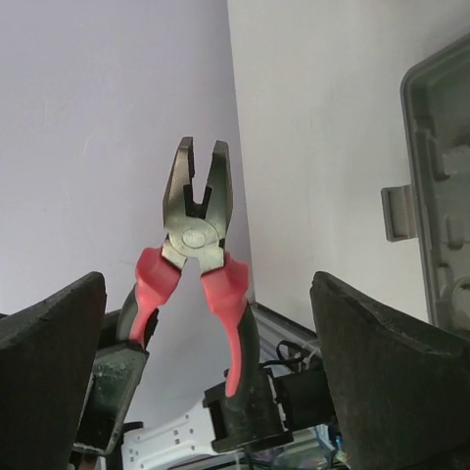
Along the camera's depth axis, the case near column 462, row 95 relative to the pliers near column 195, row 225 is farther.
Which way the case near column 462, row 95 moves to reach the pliers near column 195, row 225, left or right in the image: left.
Vertical direction in the photo, the pliers near column 195, row 225 to the case near column 462, row 95: up.
